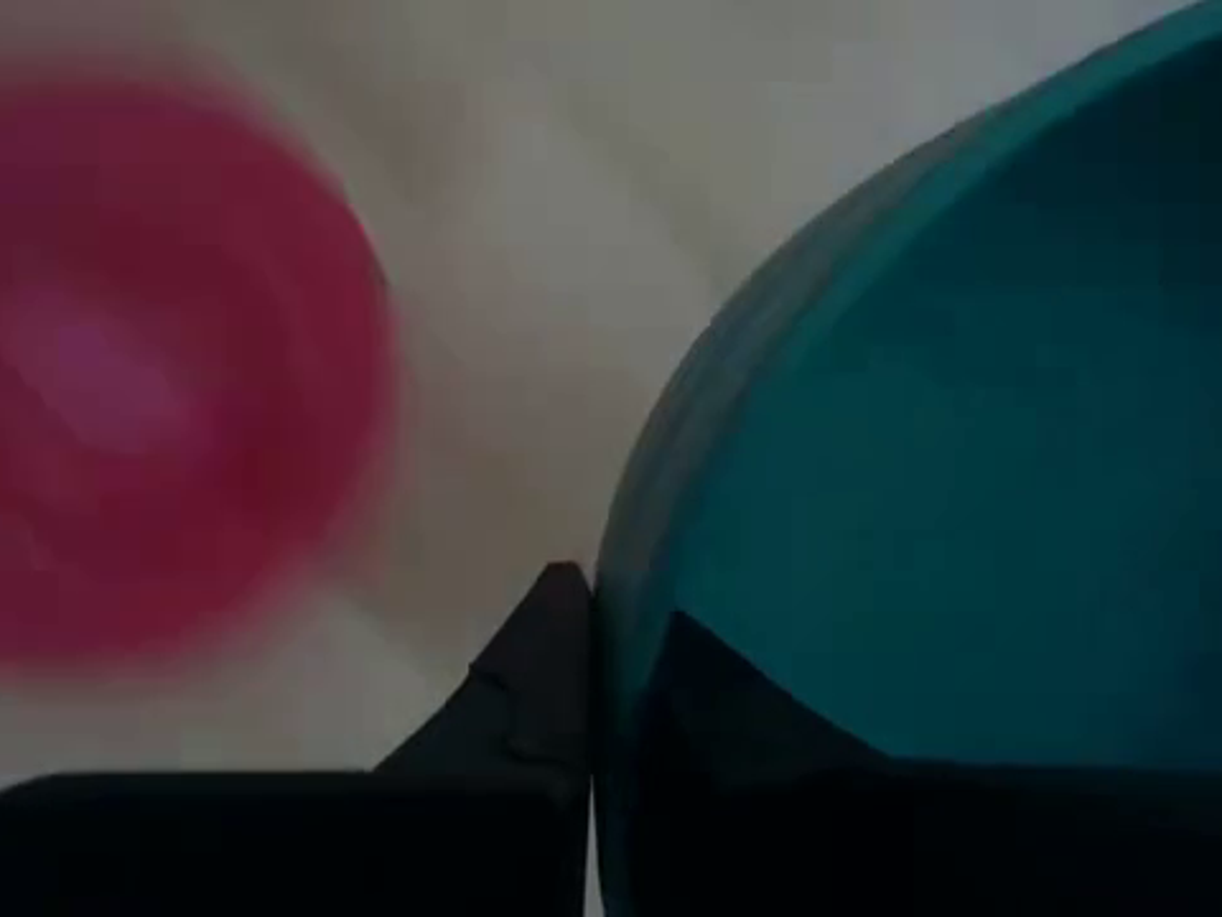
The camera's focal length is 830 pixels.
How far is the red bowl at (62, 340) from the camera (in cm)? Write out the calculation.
Physical span ≈ 14.3 cm
Edges: (58, 80), (58, 663)
Span in the image = 663 - 80 = 583 px
Distance = focal length * physical span / span in the image = 830 * 14.3 / 583 = 20.4 cm
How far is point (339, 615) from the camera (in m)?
0.221
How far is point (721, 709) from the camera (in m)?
0.068
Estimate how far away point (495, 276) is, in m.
0.230
